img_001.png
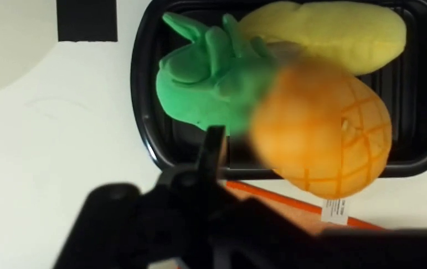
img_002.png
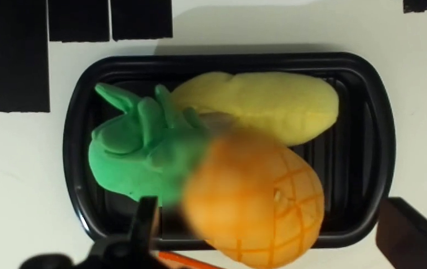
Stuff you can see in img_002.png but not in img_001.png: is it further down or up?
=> up
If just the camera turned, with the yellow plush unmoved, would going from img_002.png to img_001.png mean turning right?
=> no
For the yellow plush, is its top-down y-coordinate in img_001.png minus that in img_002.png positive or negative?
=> negative
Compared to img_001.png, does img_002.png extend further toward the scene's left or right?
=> right
